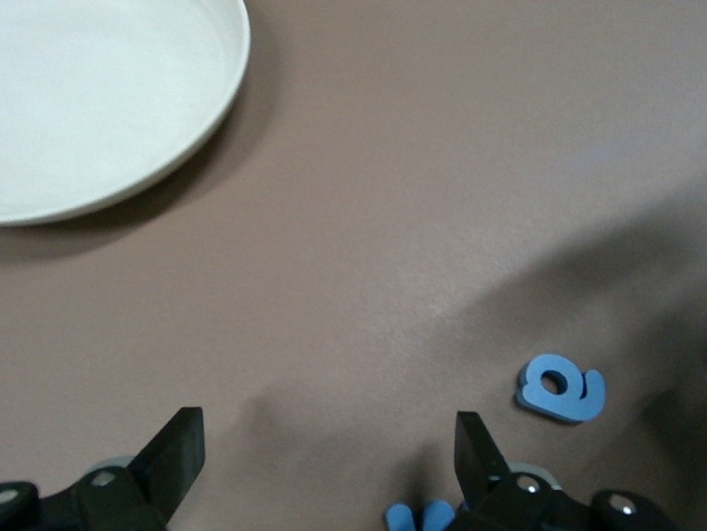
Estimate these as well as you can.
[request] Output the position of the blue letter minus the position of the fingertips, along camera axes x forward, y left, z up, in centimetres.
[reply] (1.5, -9.7, 1.3)
